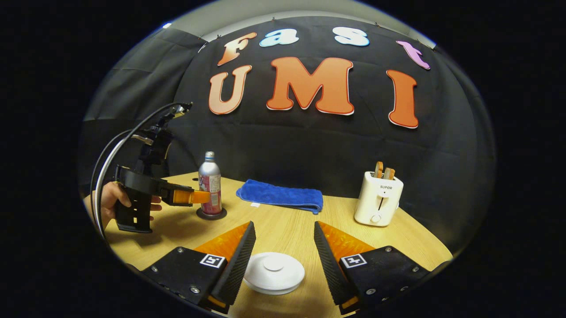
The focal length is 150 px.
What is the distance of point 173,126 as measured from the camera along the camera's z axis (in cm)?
80.5

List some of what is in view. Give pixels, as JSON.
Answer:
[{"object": "white teacup lid", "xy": [274, 273]}]

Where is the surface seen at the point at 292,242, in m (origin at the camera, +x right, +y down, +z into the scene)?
(0.021, 0.219, 0.293)

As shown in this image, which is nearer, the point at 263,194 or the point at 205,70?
the point at 263,194

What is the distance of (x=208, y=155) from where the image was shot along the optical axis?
0.336 metres

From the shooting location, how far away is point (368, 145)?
0.488 meters

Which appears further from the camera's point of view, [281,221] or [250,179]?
[250,179]

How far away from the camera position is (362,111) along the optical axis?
0.461 metres

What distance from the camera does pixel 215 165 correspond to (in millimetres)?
345

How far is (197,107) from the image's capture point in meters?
0.704

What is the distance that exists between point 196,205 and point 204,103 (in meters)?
0.652

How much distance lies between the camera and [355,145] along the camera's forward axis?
1.664ft

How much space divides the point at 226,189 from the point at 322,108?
22.68 inches

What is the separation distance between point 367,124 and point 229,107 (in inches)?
25.26

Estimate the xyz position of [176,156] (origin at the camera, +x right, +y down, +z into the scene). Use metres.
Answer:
(-0.818, -0.053, 0.842)

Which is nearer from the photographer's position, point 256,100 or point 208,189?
point 208,189

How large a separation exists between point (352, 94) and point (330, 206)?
515 mm

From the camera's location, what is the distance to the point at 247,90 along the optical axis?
1.911ft
